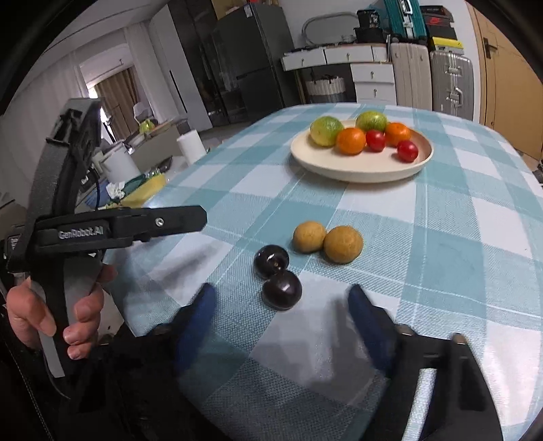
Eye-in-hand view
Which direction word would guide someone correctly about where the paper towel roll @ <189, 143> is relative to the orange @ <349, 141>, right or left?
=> left
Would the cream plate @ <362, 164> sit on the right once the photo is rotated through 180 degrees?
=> no
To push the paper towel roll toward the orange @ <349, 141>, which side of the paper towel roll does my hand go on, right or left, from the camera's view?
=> left
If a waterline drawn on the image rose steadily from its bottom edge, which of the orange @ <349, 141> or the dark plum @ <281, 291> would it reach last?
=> the orange
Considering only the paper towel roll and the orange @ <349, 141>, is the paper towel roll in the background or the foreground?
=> the background
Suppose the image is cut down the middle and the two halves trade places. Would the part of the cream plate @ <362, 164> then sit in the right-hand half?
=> no
